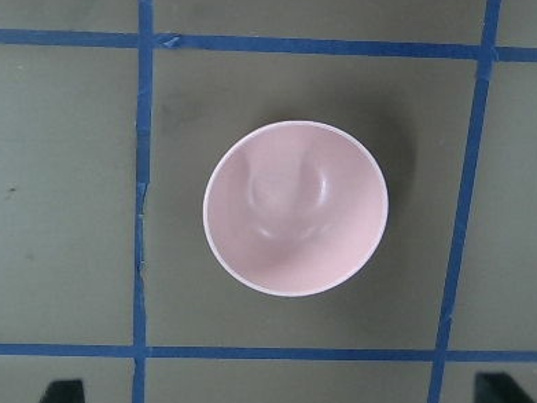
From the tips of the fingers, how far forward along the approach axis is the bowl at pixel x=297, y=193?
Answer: 30.3 centimetres.
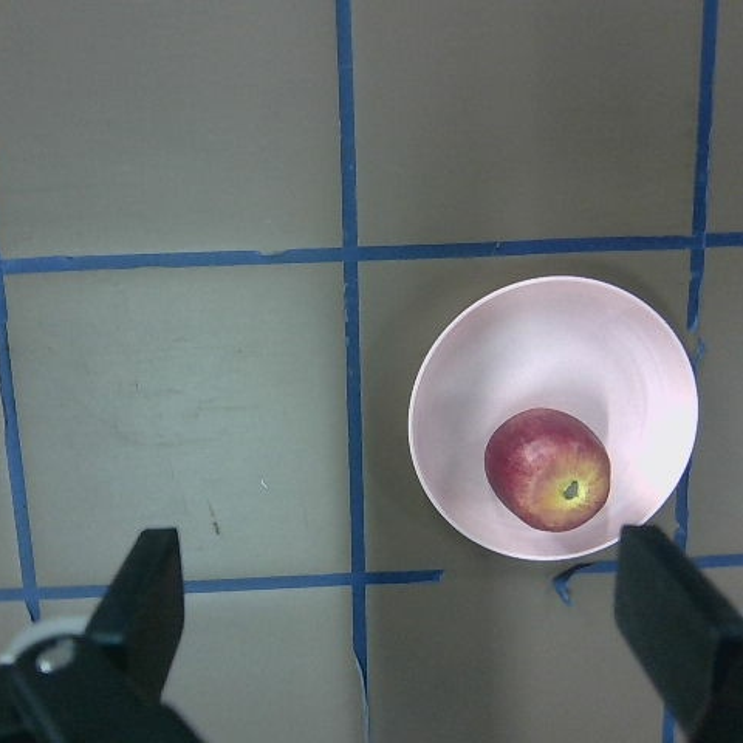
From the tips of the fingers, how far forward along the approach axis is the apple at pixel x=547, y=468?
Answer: 27.8 centimetres.
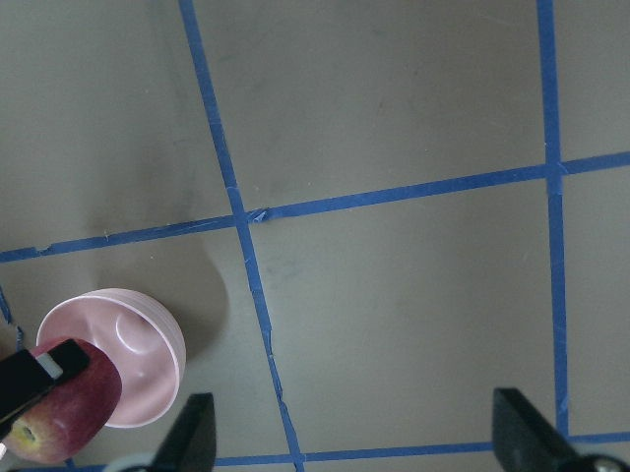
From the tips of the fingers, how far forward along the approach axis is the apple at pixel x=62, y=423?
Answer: 10.6 centimetres.
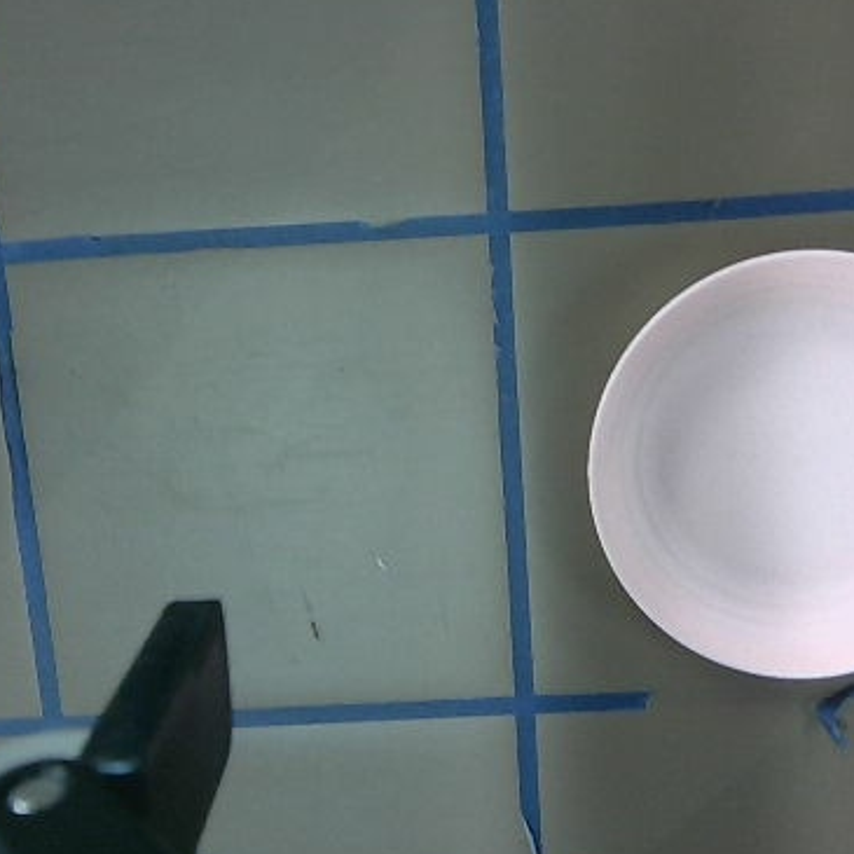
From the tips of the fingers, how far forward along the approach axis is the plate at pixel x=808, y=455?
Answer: 35.3 centimetres.
